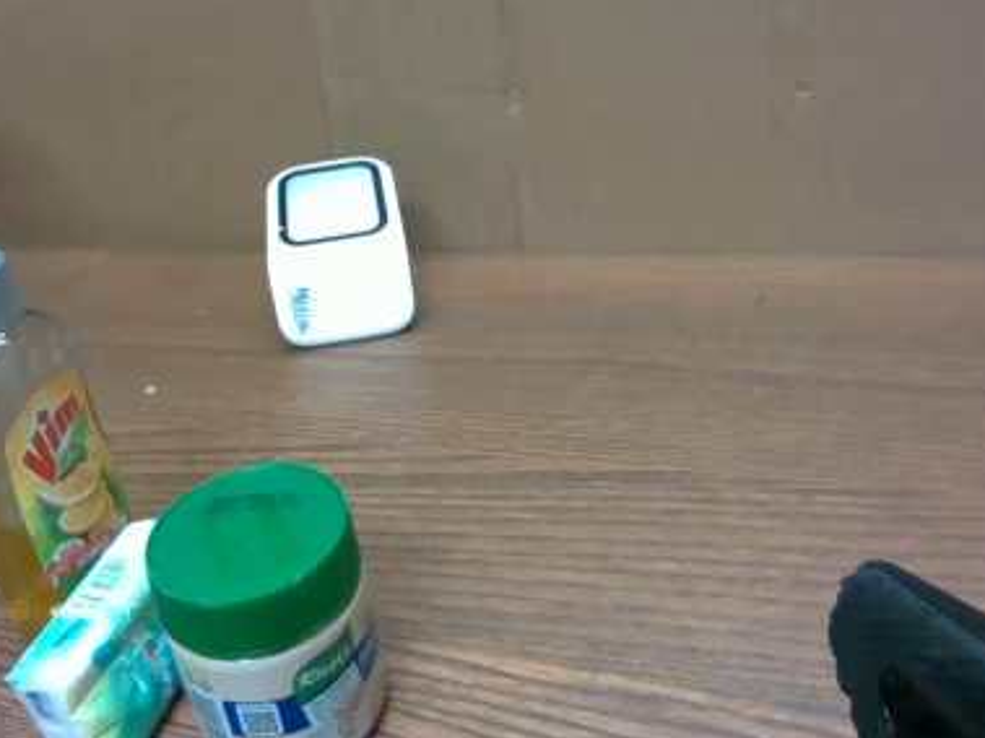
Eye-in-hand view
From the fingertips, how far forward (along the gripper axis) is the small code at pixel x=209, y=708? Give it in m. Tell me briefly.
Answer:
Around 0.115m to go.
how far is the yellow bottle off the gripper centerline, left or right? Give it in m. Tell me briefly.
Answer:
Maybe 0.156m left.
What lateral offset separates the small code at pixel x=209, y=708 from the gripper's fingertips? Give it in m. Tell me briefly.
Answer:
0.072m left, approximately.
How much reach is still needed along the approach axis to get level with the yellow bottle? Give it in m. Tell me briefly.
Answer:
0.187m from the fingertips.
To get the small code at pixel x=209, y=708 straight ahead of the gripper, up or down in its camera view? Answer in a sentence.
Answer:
The gripper should go down.
